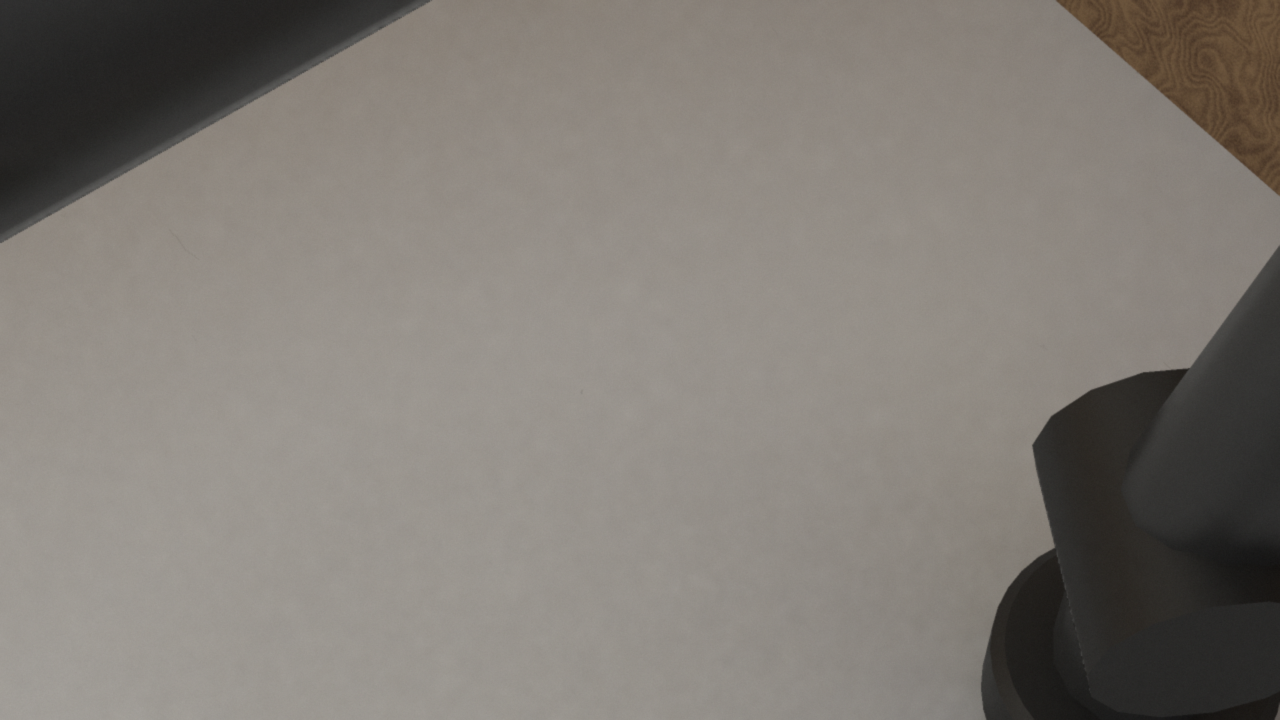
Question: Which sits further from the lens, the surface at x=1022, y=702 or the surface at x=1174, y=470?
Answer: the surface at x=1022, y=702

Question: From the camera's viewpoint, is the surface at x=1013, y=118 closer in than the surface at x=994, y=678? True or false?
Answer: false

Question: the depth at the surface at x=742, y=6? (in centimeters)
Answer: roughly 82.4cm

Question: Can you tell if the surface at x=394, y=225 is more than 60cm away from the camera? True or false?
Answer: true

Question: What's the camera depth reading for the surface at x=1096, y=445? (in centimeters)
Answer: roughly 54.7cm

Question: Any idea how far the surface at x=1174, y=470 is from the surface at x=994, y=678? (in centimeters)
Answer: roughly 12.9cm

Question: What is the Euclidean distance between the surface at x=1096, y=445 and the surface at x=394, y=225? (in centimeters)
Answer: roughly 31.8cm

